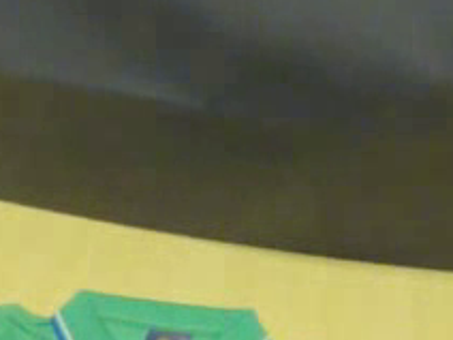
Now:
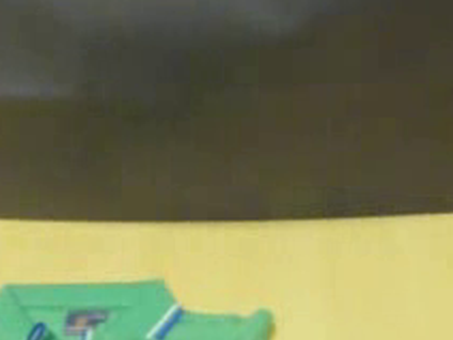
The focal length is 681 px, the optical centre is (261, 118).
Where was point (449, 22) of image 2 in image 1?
out of view
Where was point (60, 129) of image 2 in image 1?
[173, 138]
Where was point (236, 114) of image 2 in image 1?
[364, 153]
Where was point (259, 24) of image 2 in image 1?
[418, 69]
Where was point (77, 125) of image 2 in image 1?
[193, 137]
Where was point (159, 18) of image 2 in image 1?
[316, 44]
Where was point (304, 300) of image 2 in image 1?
out of view
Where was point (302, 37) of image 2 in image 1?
out of view
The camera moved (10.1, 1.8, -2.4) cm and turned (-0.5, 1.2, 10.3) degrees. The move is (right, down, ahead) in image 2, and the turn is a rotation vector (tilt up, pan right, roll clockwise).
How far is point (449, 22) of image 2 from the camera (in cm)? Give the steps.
Match in image 1: out of view, so can't triangulate
Depth by eye ~ 52.3 cm
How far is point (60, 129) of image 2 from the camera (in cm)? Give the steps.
Match in image 1: (173, 138)
Lens distortion: too large to triangulate
Depth by eye ~ 61.2 cm
